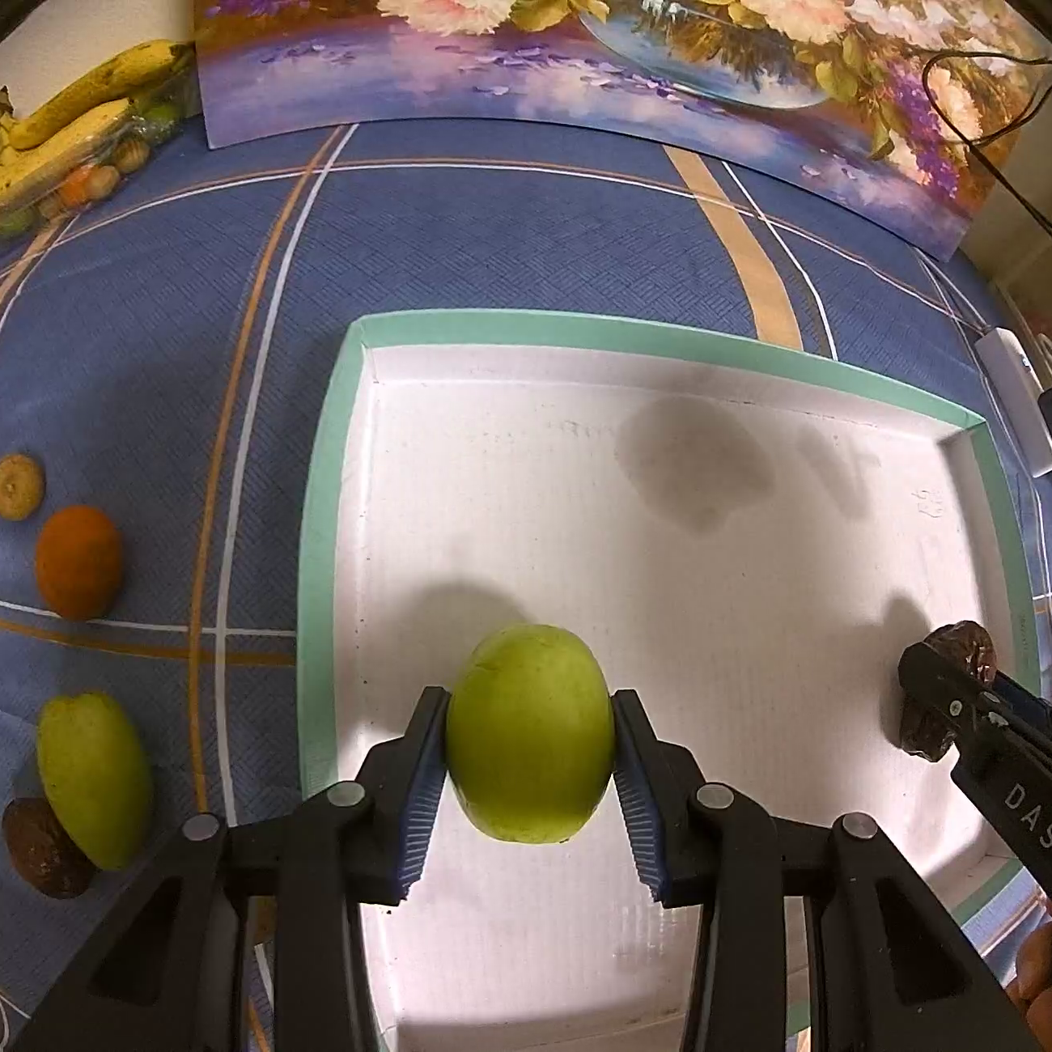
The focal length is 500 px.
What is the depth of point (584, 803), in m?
0.097
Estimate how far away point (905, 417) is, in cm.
17.2
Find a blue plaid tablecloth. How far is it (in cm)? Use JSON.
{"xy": [515, 243], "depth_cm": 17.1}
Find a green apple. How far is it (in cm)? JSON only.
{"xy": [531, 732], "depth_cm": 9.5}
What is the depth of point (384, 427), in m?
0.145
